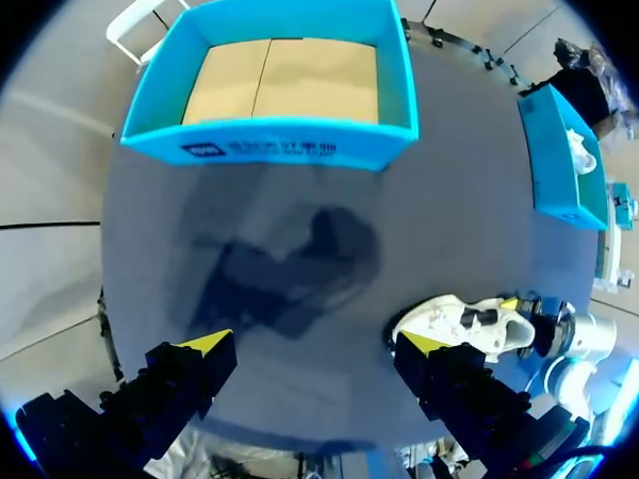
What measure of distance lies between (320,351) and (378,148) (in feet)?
1.066

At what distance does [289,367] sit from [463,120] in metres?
0.579

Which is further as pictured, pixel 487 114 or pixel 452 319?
pixel 487 114

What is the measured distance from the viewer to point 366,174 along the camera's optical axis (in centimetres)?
33.9

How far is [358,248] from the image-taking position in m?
0.344

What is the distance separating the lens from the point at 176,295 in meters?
0.345

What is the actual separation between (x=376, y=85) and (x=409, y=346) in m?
0.407

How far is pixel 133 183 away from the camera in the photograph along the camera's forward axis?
33.3 cm

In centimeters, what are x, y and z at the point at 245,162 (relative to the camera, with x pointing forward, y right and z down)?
(33.4, -11.8, -12.5)

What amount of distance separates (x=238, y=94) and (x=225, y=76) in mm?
64

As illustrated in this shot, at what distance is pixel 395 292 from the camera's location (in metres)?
0.348

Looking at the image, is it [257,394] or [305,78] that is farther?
[257,394]

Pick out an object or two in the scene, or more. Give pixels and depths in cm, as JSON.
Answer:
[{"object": "sneaker", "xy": [467, 317], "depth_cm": 29.4}, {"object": "shoebox", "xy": [266, 149], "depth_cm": 27.5}]

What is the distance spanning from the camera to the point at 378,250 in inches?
13.56

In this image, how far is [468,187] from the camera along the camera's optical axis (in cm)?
34.1

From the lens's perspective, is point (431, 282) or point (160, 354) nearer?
point (160, 354)

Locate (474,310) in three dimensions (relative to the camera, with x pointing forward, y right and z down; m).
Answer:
(0.303, 0.264, 0.117)

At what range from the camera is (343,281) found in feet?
1.135
